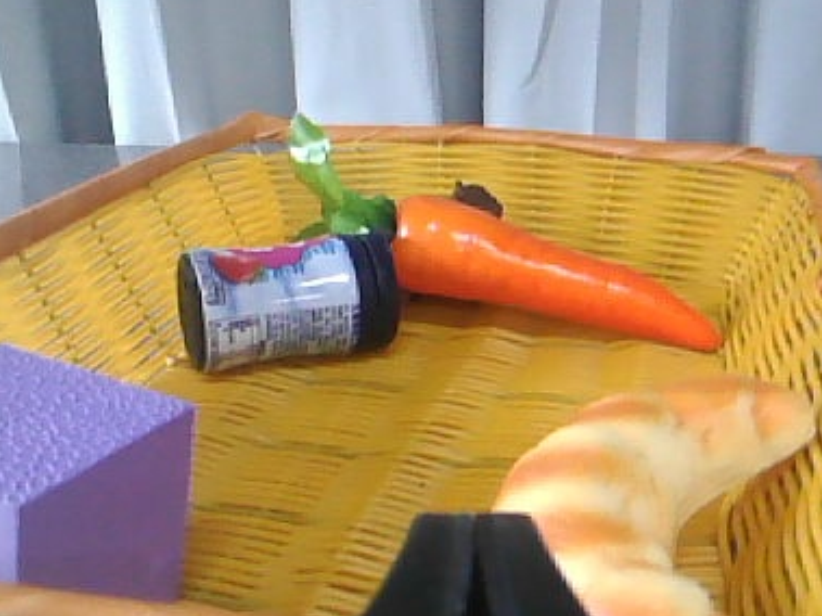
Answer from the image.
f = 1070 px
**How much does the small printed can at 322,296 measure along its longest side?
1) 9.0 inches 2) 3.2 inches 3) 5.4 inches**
2

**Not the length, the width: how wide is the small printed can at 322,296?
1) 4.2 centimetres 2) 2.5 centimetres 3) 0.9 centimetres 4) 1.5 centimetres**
1

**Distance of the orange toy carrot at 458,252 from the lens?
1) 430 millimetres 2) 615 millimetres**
1

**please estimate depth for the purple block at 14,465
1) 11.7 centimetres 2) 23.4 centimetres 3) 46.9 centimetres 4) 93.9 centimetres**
2

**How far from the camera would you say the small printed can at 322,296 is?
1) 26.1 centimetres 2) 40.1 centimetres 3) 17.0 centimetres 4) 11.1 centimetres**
2

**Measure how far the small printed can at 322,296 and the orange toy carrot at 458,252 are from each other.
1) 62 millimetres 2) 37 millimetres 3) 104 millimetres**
1

